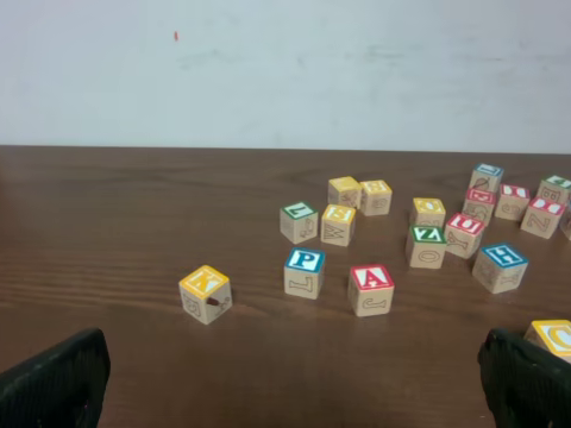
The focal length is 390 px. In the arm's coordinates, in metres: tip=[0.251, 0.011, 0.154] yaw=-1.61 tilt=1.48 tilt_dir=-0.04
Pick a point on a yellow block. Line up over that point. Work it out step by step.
Yellow block: pixel (206, 279)
Spot straight below the gripper: below the picture
Offset right in the picture ≈ -0.067 m
Offset up in the picture ≈ 0.178 m
Picture right, in the arm's axes = (cos(yaw), sin(yaw)) = (cos(-1.61), sin(-1.61)) = (-0.039, -0.999)
Picture up, in the arm's axes = (-sin(yaw), cos(yaw)) = (0.999, -0.039)
Move = offset right × picture right + offset up × picture up = -0.067 × (-0.039, -0.999) + 0.178 × (0.999, -0.039) = (0.180, 0.060) m
New position = tip + move = (0.251, 0.011) + (0.180, 0.060) = (0.431, 0.071) m
Length of the move = √(0.180² + 0.060²) = 0.190 m
Lined up to begin with (within 0.02 m)? 0.190 ≥ 0.02, so no
